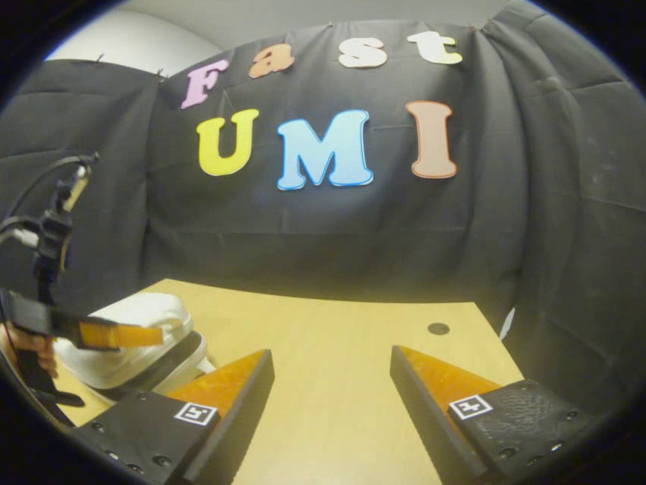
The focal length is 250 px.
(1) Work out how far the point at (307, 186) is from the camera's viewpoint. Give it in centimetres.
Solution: 80.4 centimetres.
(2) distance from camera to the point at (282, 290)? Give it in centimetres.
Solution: That's 90.1 centimetres.
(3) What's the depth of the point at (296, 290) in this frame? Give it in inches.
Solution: 34.8 inches, roughly.
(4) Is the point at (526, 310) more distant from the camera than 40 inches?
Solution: No.
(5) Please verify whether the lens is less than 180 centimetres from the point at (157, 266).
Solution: Yes.
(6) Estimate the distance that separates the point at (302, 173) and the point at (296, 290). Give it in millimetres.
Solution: Close to 477 millimetres.
